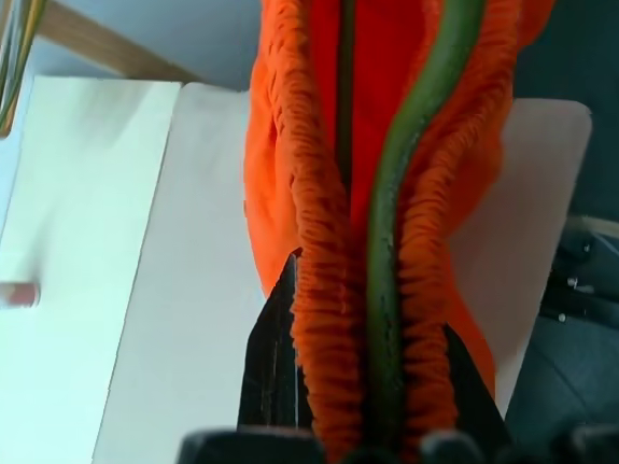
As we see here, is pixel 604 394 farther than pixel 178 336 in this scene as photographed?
Yes

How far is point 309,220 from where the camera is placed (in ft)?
0.227

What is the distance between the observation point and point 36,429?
56.7 centimetres

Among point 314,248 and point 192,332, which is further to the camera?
point 192,332

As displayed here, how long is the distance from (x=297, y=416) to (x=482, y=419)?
2.7 cm

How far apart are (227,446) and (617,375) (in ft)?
3.338

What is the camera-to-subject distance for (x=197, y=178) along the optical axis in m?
0.461

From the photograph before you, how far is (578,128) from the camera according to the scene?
0.254 meters

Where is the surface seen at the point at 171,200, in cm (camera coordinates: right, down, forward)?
(-15.5, -3.6, 47.9)

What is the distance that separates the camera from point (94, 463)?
19.12 inches

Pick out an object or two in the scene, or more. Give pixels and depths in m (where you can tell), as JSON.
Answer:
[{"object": "waistband", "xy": [321, 299], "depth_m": 0.066}, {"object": "thin dark green strand", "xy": [391, 213]}]

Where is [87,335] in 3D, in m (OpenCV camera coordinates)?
(-0.280, 0.130, 0.533)

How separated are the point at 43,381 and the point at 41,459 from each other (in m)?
0.097

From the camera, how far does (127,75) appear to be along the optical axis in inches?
21.94

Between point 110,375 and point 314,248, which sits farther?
point 110,375

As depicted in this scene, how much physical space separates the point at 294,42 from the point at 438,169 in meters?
0.039

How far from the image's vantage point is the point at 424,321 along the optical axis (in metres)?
0.065

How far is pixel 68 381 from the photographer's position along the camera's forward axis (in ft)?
1.778
